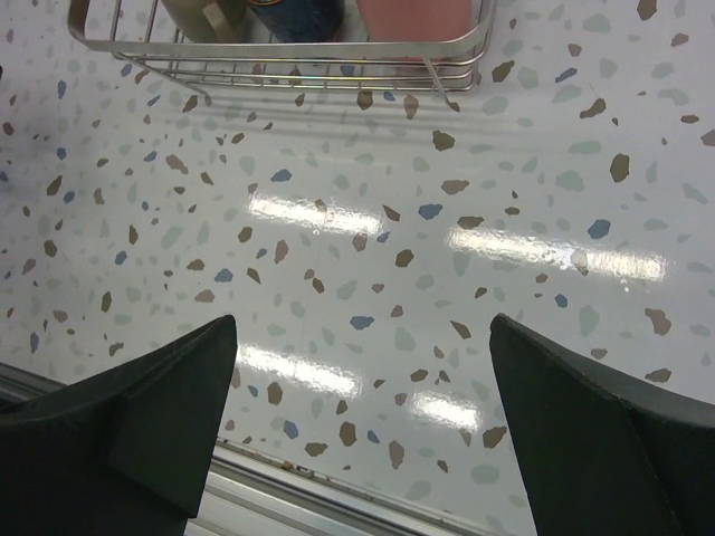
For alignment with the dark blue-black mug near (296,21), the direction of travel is left.
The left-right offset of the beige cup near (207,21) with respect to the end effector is 128 millimeters to the left.
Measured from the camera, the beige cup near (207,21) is 353 millimeters away.
